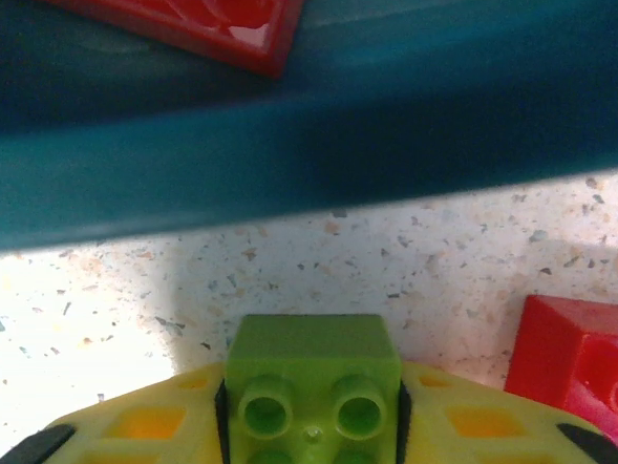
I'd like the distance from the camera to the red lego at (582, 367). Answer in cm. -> 7.4cm
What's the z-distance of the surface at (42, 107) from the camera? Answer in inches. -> 3.2in
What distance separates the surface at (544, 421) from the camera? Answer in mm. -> 63mm
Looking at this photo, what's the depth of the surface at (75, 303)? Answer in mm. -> 91mm
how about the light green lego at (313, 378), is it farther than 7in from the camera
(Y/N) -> N
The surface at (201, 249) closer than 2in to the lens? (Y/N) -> N
